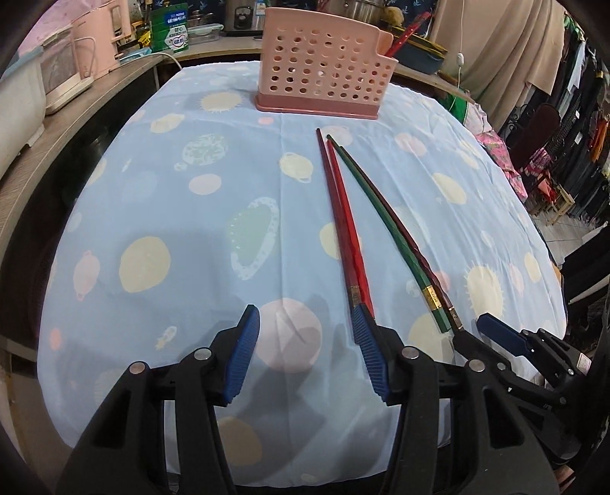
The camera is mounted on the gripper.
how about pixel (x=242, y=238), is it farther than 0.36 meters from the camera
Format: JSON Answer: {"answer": false}
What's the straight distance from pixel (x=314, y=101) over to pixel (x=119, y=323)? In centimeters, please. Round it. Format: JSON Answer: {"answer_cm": 32}
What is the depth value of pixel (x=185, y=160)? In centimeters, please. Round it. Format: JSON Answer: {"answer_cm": 20}
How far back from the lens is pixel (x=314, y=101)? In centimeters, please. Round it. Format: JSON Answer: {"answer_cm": 27}
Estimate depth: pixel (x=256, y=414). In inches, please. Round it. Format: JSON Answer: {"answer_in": 4}
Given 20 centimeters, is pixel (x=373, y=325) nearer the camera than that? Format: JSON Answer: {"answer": true}
